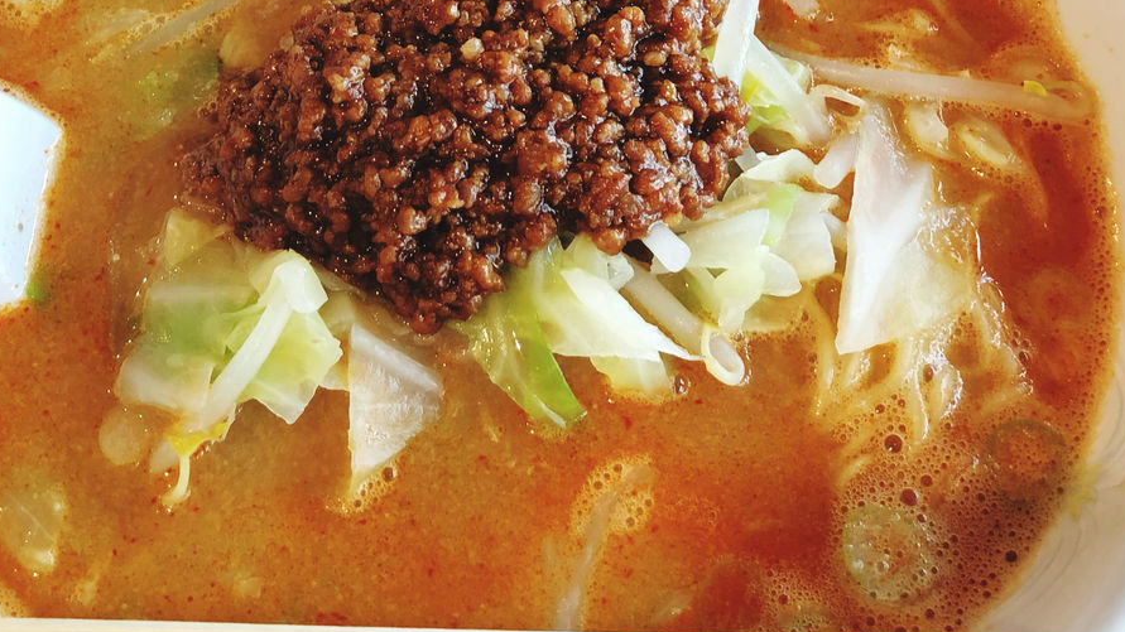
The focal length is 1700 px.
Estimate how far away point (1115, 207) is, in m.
0.253
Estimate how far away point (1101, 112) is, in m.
0.258
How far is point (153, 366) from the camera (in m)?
0.244
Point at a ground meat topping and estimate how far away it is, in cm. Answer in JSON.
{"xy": [486, 91], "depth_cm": 22.4}
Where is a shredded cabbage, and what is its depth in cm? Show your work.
Pixel: (893, 246)
Edge pixels: (873, 105), (899, 337)
Apparent size = sqrt((899 - 873)**2 + (337 - 105)**2) = 233 px
Actual size ~ 3.5 cm
Distance = focal length * actual size / apparent size = 1700 * 3.5 / 233 = 25.5 cm
